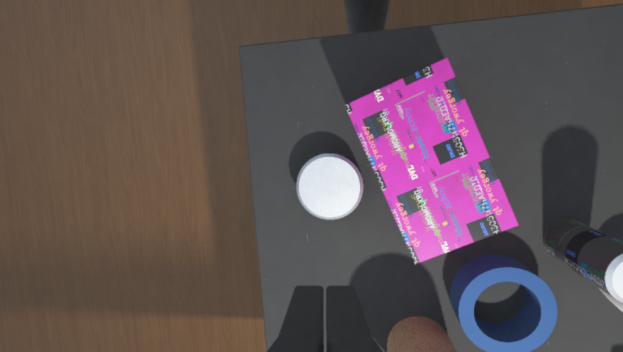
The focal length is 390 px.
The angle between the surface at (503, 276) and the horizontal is 0 deg.
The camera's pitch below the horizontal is 80 deg.
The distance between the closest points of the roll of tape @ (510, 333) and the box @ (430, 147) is 0.052 metres.
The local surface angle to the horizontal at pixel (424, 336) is 86 deg.
